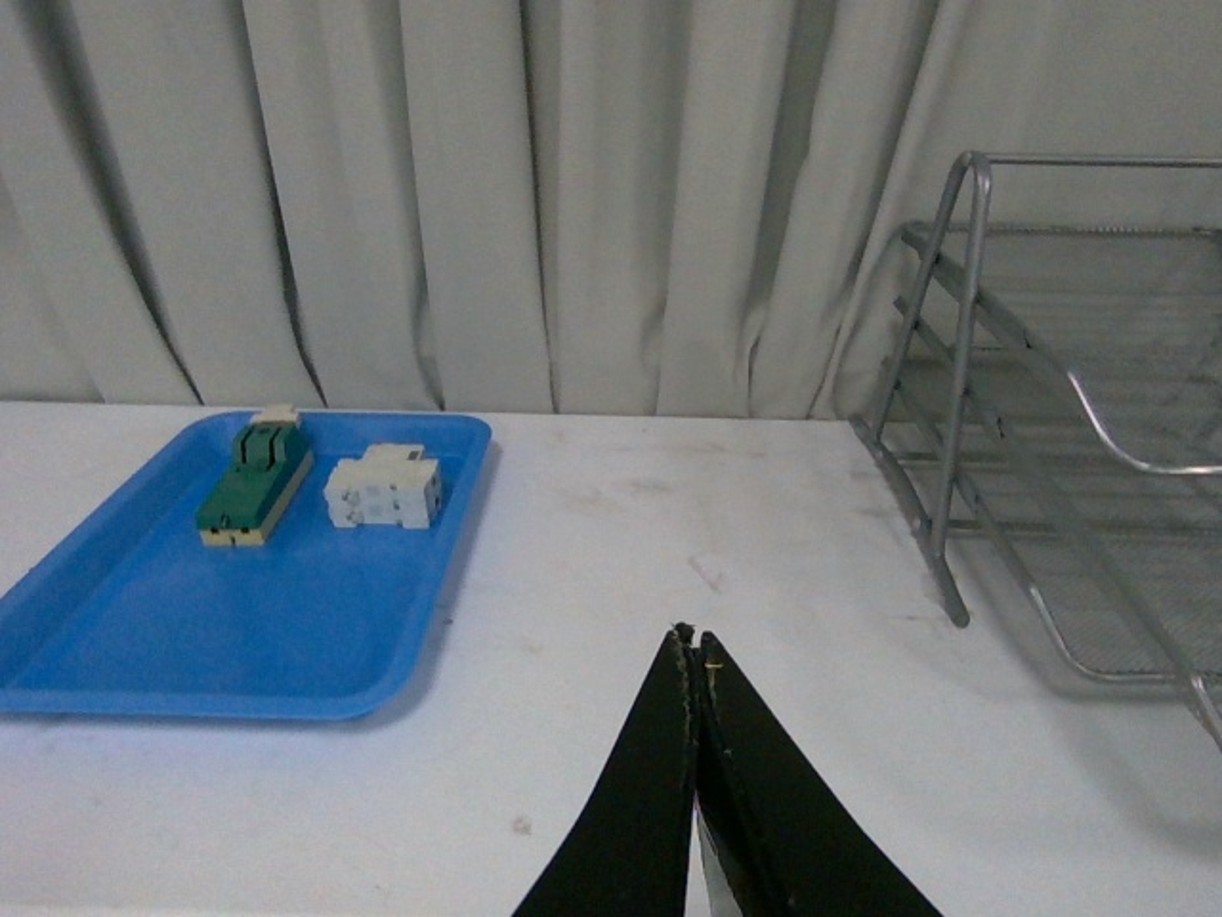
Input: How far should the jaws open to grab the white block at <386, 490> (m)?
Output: The white block at <386, 490>: about 0.081 meters.
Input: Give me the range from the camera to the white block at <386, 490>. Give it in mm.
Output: Maybe 544 millimeters.
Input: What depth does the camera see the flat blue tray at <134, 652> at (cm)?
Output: Close to 45.7 centimeters.
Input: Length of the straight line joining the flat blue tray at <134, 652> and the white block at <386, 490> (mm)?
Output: roughly 182 millimeters
